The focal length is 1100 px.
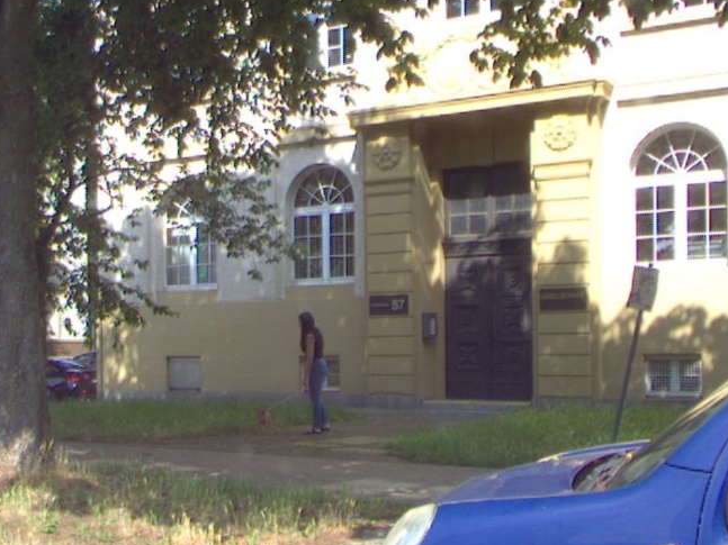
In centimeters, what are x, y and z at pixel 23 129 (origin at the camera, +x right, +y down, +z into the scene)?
(-307, -124, 968)

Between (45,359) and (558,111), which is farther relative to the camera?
(558,111)

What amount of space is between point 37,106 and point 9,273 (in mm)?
1522

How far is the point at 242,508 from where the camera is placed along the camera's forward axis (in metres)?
8.38

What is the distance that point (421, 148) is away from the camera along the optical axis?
21155 millimetres

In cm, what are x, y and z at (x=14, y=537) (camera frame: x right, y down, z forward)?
(-248, 180, 747)

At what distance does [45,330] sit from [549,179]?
11779 millimetres

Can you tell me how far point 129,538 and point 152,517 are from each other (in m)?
0.51

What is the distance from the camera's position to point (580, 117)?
19640 mm

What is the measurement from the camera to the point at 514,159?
20.8 meters

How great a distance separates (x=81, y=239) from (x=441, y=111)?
23.6 ft

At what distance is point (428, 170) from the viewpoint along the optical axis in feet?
70.2

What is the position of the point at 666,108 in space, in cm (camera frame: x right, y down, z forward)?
(493, -260, 1955)

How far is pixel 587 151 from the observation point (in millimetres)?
19586

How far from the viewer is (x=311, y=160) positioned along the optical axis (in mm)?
22504

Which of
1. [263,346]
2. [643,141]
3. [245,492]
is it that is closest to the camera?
[245,492]

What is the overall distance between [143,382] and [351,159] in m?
6.65

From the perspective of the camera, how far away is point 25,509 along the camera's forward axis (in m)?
8.26

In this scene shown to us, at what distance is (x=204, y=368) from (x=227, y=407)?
13.7ft

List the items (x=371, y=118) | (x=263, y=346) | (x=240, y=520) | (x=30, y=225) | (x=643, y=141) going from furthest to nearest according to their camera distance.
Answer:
(x=263, y=346) → (x=371, y=118) → (x=643, y=141) → (x=30, y=225) → (x=240, y=520)

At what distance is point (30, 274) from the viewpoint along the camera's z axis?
9656 millimetres

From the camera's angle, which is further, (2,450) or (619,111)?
(619,111)

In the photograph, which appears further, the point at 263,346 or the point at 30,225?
the point at 263,346
